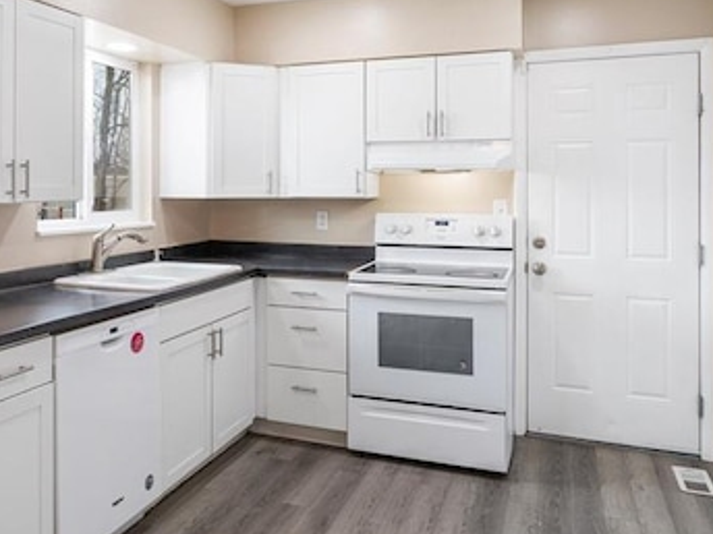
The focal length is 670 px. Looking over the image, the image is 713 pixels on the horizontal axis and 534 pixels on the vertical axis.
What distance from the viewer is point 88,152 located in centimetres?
333

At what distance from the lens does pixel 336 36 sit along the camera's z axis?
394 centimetres

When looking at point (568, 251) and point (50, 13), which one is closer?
point (50, 13)

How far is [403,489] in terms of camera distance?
3.28m

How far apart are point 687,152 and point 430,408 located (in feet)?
6.26

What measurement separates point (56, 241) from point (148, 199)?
89cm

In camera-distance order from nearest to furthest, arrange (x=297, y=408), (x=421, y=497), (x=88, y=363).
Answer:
(x=88, y=363), (x=421, y=497), (x=297, y=408)

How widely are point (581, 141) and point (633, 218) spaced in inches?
19.4

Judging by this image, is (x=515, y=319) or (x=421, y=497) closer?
(x=421, y=497)

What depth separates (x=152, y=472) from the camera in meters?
2.77

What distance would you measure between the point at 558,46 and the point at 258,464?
2810 mm

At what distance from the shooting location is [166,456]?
291cm

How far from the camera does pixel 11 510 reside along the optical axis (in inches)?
78.4

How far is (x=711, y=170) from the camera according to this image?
371cm

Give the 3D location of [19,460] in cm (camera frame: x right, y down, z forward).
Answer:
(-105, 60, 201)

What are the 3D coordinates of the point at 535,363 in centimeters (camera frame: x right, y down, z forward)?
(99, 53, 406)

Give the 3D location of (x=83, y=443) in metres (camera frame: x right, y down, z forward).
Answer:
(-0.96, 0.62, 2.31)

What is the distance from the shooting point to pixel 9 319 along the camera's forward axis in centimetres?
210

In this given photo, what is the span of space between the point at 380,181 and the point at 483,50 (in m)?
0.97

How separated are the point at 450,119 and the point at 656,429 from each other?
1.99m

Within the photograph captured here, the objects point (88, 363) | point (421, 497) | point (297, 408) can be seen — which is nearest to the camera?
point (88, 363)

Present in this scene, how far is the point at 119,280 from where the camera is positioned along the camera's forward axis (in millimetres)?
3023

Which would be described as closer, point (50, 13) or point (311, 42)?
point (50, 13)
